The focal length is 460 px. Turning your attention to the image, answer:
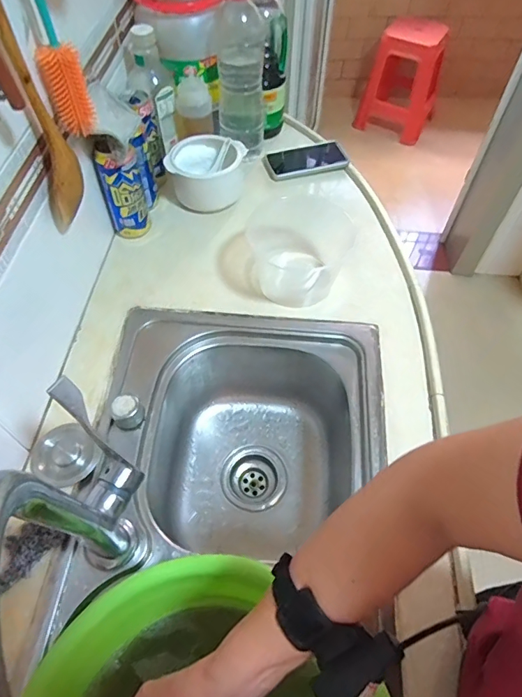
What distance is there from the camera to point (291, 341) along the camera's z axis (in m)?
0.721

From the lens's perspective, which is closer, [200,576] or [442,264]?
[200,576]

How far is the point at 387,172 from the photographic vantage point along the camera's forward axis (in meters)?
2.081

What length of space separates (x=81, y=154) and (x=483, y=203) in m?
1.413

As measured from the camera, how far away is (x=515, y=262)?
5.457 ft

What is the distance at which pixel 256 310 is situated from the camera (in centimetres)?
74.0

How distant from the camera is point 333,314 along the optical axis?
0.738 meters

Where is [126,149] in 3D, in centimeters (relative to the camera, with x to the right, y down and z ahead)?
(-19.7, -29.3, 67.1)

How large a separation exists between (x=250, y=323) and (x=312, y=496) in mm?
300

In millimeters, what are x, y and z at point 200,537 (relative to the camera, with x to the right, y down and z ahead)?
(-93, 291, 704)

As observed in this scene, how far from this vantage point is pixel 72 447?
1.923ft

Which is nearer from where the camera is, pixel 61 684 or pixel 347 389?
pixel 61 684

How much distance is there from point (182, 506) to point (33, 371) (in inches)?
12.09

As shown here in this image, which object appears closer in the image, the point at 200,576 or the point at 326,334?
the point at 200,576

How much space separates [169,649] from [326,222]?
0.689m

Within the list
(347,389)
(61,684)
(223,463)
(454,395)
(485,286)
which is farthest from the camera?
(485,286)

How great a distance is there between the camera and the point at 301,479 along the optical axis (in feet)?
2.523

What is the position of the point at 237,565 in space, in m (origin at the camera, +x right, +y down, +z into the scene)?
(-0.026, 0.237, 0.498)

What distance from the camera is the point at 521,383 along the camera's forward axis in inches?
58.25

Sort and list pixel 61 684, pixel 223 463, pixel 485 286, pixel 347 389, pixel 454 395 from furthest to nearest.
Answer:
pixel 485 286 > pixel 454 395 > pixel 223 463 > pixel 347 389 > pixel 61 684

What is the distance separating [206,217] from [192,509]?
50.6 cm

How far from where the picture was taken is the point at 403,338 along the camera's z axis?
711 mm

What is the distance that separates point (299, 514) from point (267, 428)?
158 mm
